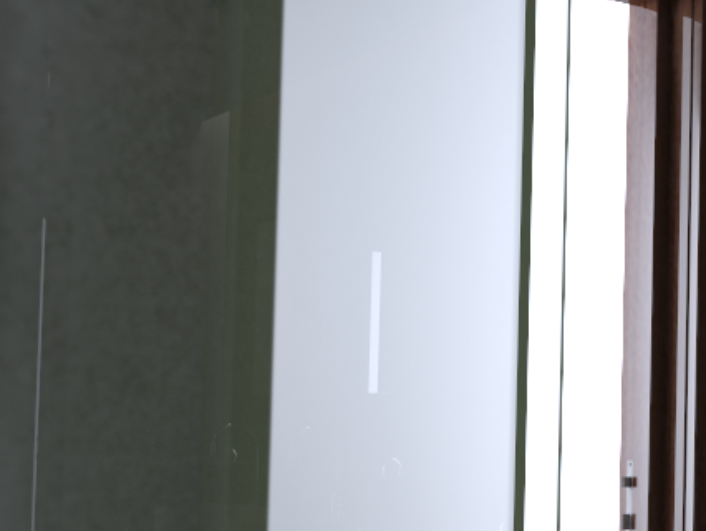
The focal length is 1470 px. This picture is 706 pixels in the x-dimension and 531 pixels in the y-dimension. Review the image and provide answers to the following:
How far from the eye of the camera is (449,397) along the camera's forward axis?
4.13 feet

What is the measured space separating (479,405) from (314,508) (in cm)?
18

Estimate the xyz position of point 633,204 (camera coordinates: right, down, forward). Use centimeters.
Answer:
(48, -10, 249)

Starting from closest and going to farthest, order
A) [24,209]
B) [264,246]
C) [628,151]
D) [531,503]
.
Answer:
[24,209] → [264,246] → [531,503] → [628,151]

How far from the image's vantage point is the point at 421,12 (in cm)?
128

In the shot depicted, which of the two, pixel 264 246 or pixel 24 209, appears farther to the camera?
pixel 264 246

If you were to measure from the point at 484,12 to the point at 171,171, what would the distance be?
33 cm

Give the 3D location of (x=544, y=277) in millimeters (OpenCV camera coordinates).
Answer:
(172, 11, 1316)

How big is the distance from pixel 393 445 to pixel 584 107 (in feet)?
10.4

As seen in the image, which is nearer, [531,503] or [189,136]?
[189,136]

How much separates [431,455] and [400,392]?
0.20 ft

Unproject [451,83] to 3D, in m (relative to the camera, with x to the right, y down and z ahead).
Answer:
(0.09, -0.16, 1.28)

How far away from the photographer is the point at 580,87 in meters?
4.28

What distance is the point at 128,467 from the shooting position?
1.12m

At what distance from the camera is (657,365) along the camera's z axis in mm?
2417

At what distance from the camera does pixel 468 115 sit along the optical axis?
4.23 ft

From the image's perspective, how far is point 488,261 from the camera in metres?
1.29

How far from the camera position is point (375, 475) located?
4.00 feet

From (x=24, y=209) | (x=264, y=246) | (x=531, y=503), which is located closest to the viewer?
(x=24, y=209)

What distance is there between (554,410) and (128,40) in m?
0.49

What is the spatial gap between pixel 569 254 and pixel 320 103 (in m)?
3.07

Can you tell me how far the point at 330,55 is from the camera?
123 cm
